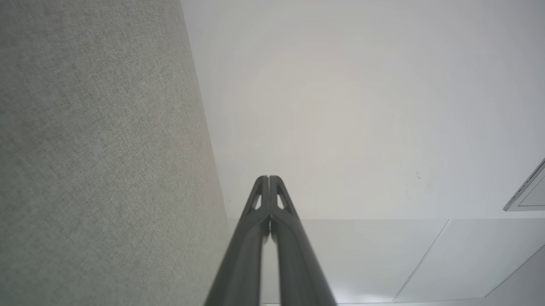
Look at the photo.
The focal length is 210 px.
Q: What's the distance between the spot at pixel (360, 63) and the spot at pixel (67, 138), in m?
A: About 0.460 m.
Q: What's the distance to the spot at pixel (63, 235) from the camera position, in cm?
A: About 12.5 cm.
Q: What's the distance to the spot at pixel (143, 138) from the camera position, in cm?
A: About 20.0 cm.
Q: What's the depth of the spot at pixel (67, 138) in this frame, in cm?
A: About 12.8 cm.
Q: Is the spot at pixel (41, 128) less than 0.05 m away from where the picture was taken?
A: No.
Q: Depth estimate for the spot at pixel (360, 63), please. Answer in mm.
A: About 424 mm.
